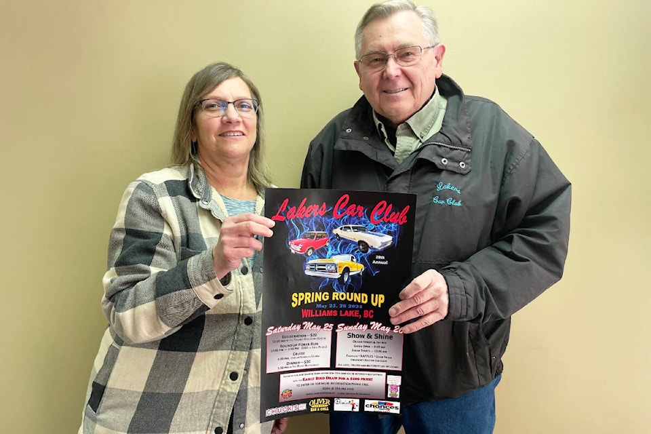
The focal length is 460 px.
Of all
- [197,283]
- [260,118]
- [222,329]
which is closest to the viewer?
[197,283]

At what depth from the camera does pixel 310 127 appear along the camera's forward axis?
1814mm

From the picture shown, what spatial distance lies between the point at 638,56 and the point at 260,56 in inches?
56.3

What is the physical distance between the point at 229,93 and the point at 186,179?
307 mm

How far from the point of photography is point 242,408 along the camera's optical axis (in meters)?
1.33

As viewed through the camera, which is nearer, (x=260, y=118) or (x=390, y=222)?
(x=390, y=222)

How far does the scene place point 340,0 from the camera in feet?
5.80

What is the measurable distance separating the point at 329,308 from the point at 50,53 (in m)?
1.37

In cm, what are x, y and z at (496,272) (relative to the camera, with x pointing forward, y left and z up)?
(129, -47, -15)

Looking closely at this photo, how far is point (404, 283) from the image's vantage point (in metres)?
1.21

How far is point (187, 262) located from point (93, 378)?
0.54m

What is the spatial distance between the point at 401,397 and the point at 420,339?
0.18 m

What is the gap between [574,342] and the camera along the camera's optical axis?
1817 millimetres

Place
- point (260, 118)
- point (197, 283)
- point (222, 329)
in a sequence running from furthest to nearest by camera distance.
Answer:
point (260, 118) > point (222, 329) > point (197, 283)

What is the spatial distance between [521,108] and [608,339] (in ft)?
3.16

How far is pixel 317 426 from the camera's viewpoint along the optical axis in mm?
1851

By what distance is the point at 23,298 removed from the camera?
1725 mm

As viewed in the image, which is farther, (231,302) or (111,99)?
(111,99)

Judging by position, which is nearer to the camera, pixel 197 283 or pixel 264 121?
pixel 197 283

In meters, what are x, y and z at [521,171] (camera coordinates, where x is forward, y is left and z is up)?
(1.35, -0.57, 0.13)

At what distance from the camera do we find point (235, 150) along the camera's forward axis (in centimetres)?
142

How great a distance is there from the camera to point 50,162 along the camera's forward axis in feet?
5.58

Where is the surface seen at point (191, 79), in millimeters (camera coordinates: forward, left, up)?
(1493, 431, 444)
